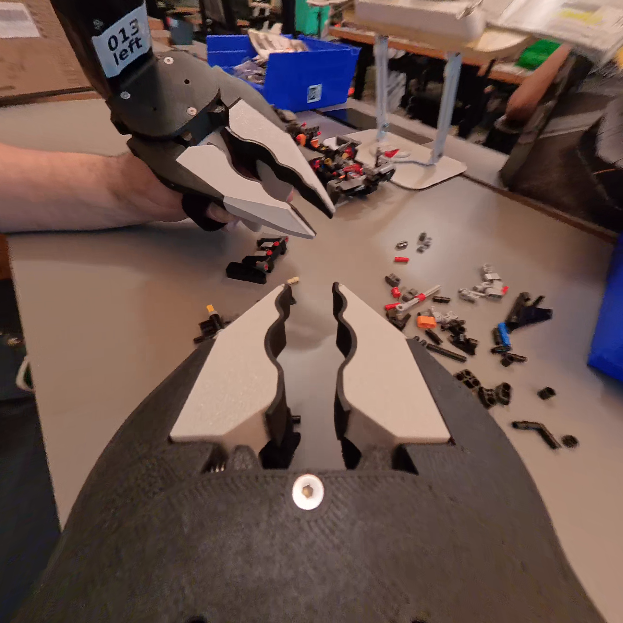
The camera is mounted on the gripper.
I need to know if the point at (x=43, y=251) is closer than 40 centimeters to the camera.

Yes.

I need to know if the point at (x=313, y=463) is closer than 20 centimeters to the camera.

Yes.

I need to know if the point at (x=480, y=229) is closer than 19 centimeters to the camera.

No.

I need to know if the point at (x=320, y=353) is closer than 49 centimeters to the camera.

Yes.

